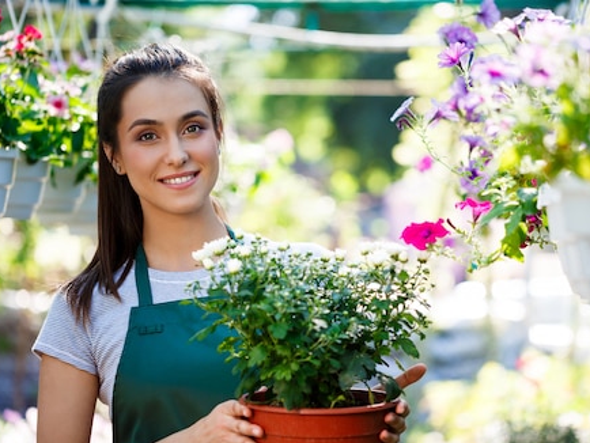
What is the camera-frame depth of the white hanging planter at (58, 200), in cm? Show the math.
Opposite edges: (73, 167), (51, 225)
Physical size across the line of sight ≈ 15.1 cm
Apparent size = sqrt((73 - 51)^2 + (225 - 167)^2) = 62 px
Focal length ≈ 1180 px
Distance from the camera = focal length * physical size / apparent size = 1180 * 15.1 / 62 = 287.4 cm
